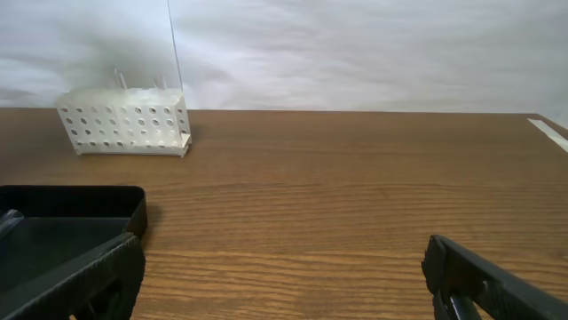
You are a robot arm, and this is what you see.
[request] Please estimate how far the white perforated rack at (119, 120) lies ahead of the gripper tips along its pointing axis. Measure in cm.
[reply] 31.7 cm
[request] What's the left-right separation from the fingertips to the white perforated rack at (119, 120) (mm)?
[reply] 272 mm to the left
